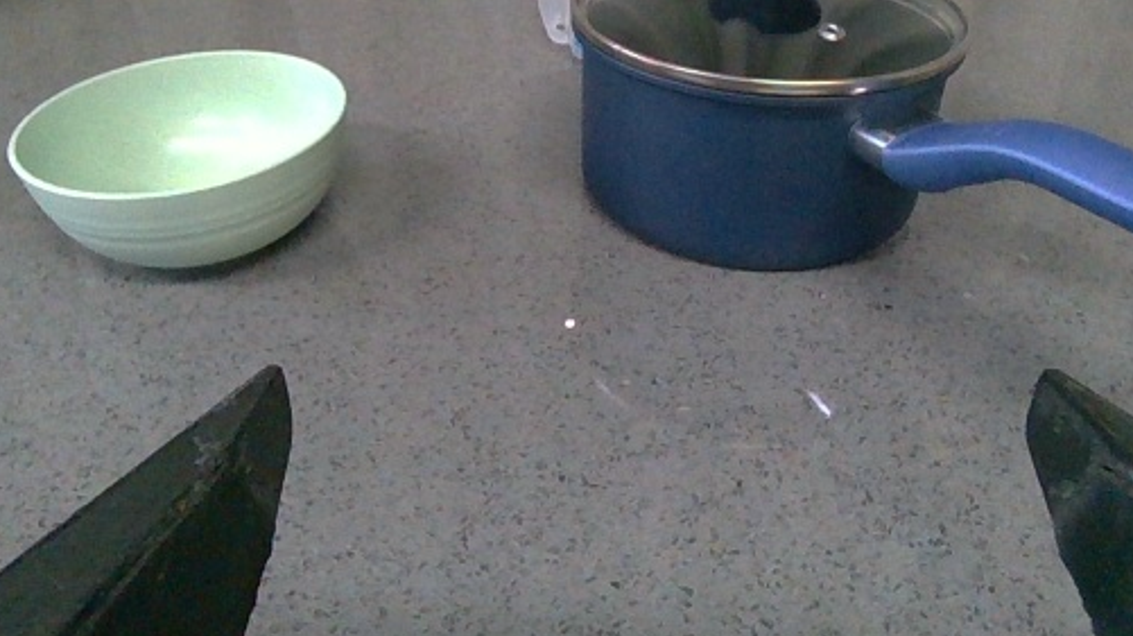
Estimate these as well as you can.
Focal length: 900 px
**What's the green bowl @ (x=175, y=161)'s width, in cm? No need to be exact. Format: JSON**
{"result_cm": 12}

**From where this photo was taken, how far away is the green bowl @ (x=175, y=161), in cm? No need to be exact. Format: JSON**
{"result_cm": 43}

